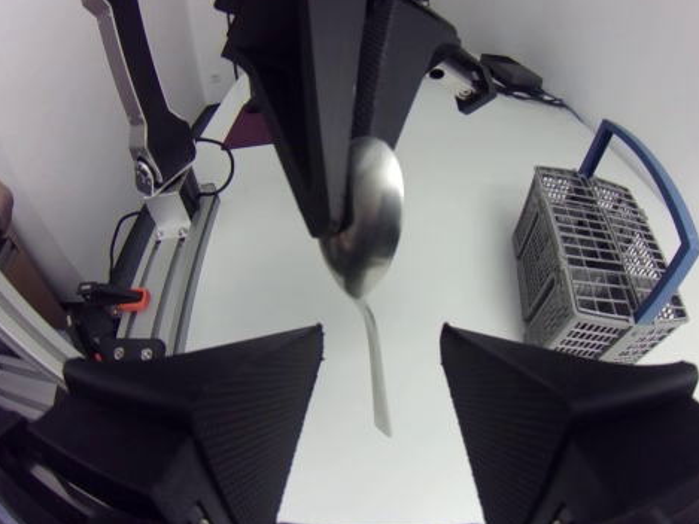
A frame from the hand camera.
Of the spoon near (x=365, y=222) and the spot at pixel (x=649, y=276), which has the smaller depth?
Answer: The closer one is the spoon near (x=365, y=222).
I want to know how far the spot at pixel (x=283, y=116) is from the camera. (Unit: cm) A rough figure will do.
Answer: I'd say 10 cm.
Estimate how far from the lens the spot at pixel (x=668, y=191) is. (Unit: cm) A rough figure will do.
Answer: The spot at pixel (x=668, y=191) sits about 18 cm away.
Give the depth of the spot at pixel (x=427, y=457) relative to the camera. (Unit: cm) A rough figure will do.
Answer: I'd estimate 27 cm.
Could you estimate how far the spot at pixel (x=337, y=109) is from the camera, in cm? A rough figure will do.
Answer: The depth is 8 cm.
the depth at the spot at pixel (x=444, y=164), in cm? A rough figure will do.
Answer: That's 57 cm.
